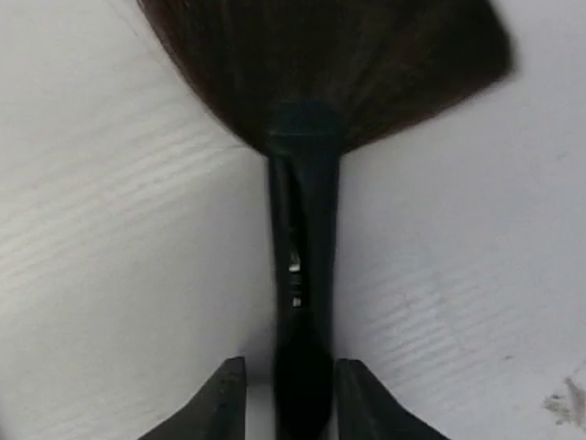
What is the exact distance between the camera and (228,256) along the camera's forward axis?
0.478 ft

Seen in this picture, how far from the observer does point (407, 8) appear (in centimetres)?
12.9

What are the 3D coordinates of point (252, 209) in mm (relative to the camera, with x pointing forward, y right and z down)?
(144, -9, -2)

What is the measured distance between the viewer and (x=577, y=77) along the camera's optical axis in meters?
0.14

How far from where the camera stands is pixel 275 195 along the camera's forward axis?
0.13m

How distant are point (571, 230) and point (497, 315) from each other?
0.088ft

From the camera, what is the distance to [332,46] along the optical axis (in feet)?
0.42

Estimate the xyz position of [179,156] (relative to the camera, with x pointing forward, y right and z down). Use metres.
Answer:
(0.142, -0.026, -0.014)

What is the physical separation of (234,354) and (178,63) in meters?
0.07

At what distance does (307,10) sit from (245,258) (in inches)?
2.20

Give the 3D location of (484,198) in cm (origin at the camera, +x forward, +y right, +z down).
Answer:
(14.6, 4.5, -0.5)

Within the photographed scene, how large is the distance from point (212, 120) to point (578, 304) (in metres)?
0.10

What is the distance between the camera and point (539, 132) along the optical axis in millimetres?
145

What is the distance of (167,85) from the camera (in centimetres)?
13.9

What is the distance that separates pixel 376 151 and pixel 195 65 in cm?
4.4

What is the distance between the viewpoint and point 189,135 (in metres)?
0.14

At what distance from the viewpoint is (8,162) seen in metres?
0.14
